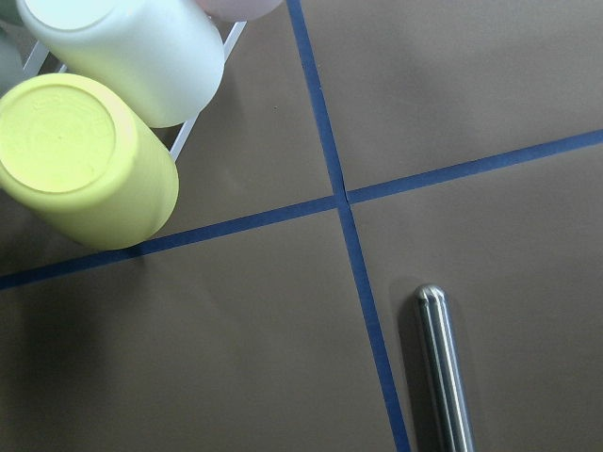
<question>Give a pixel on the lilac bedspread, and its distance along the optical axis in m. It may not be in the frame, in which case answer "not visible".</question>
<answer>not visible</answer>
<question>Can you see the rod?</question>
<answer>Yes</answer>
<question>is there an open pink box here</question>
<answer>No</answer>
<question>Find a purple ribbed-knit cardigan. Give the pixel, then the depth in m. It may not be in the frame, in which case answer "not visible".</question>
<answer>not visible</answer>
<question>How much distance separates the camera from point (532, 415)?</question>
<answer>0.311 m</answer>
